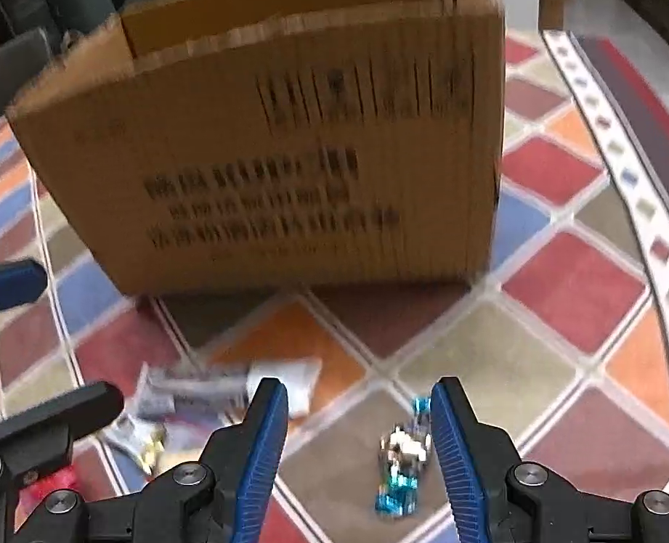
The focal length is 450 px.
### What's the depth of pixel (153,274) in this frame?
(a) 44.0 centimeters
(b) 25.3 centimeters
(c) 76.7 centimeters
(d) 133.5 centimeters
b

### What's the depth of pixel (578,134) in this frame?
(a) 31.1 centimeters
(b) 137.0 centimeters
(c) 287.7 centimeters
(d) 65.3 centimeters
a

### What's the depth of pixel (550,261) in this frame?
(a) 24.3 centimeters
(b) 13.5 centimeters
a

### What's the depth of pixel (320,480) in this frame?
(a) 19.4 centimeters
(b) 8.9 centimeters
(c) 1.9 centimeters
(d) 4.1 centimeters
a

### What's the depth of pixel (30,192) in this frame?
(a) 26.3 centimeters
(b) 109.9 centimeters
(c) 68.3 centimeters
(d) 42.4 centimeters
d

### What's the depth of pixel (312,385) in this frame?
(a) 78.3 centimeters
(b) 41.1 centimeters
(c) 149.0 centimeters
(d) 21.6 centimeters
d

